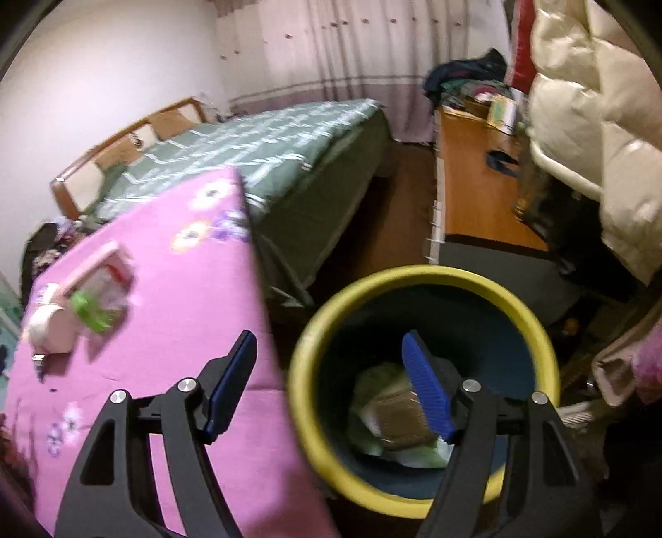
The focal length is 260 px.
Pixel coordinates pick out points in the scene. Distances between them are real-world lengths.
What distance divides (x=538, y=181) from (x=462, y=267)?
271mm

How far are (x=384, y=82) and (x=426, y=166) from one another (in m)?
1.038

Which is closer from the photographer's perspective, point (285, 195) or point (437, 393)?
point (437, 393)

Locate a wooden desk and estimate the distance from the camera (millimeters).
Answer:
(472, 174), 649 millimeters

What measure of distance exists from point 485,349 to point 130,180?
219.5 centimetres

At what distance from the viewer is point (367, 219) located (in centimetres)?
159.4

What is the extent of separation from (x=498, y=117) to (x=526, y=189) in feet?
3.244

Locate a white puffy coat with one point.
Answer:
(596, 116)

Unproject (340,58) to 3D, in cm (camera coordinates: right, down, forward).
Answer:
(13.2, -225.8, 201.7)

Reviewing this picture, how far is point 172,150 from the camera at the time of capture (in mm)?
1727

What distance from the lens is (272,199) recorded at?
2.314 feet

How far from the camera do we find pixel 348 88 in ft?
7.324

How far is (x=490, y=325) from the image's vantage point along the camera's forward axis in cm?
22.8

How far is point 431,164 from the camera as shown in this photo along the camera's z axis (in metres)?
2.075

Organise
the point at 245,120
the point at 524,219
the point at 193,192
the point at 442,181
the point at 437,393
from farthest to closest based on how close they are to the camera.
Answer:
the point at 245,120 > the point at 442,181 > the point at 524,219 > the point at 193,192 > the point at 437,393

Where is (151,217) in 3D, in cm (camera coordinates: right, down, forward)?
(-29.0, -8.7, 33.9)

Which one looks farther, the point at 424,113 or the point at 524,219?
the point at 424,113

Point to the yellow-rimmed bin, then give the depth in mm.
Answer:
(414, 277), 252 mm

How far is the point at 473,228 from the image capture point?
18.81 inches

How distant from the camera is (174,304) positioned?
8.13 inches
